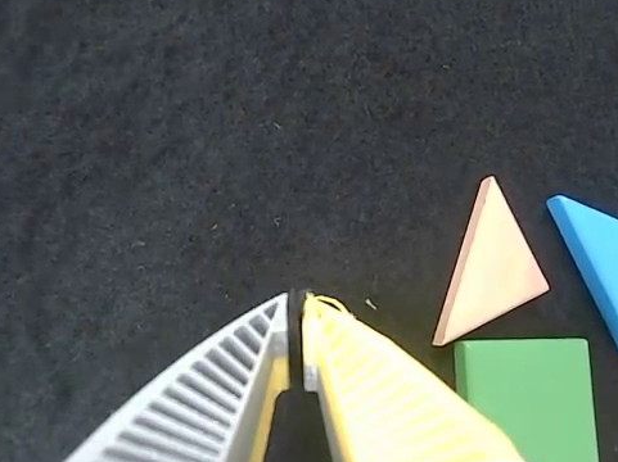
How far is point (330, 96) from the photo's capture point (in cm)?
16.5

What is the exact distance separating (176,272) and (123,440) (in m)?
0.067

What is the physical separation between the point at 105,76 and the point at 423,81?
0.291 ft

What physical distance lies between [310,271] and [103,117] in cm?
6.9

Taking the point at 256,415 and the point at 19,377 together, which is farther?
the point at 19,377

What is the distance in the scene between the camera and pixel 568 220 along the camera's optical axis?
161 mm

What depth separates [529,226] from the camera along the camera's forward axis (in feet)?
0.543

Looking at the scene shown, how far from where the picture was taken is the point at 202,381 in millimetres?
103

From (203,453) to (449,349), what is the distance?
8.7 centimetres

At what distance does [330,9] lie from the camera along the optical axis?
6.69 inches

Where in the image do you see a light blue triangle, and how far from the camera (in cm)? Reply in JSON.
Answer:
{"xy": [612, 265], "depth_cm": 15.9}

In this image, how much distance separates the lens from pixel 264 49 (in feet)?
0.543

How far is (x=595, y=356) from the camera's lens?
0.530 feet

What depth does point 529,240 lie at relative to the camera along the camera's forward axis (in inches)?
6.49

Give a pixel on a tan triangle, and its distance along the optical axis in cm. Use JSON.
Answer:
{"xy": [492, 265], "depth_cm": 15.4}

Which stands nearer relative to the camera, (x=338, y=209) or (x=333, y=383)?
(x=333, y=383)

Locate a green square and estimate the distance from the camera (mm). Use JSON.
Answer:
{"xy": [528, 406], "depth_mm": 148}

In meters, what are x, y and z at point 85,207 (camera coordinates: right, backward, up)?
(-0.057, -0.153, 0.006)

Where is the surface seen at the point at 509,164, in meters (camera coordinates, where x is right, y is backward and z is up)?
(0.058, -0.168, 0.019)

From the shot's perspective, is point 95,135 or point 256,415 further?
point 95,135
